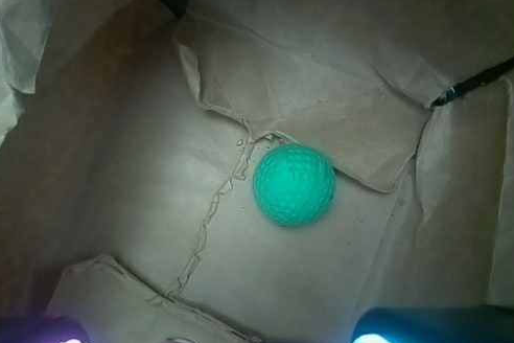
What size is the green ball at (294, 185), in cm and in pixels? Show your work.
Real span ≈ 3.9 cm
Opposite edges: (294, 144), (294, 225)
Span in the image = 225 - 144 = 81 px
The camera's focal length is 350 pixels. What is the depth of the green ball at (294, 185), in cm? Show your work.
Depth = focal length · real span / span in the image = 350 · 3.9 / 81 = 16.9 cm
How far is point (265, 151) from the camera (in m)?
0.20
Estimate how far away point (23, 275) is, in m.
0.18
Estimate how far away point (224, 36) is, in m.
0.19
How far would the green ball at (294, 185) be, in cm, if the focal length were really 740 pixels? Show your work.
Depth = focal length · real span / span in the image = 740 · 3.9 / 81 = 35.6 cm
